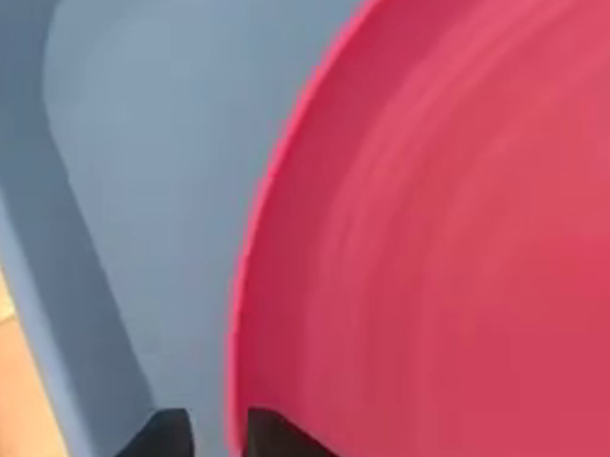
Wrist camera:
how much further is the point at <560, 59> than the point at <173, 431> from the cam
No need to be exact. Don't use digits. Ten centimetres.
Report the depth value at the point at <151, 441>. No need to be exact. Don't use digits. Nine centimetres.
Say the depth of the point at <266, 343>. No need to be exact. Don't use digits. Eighteen centimetres.
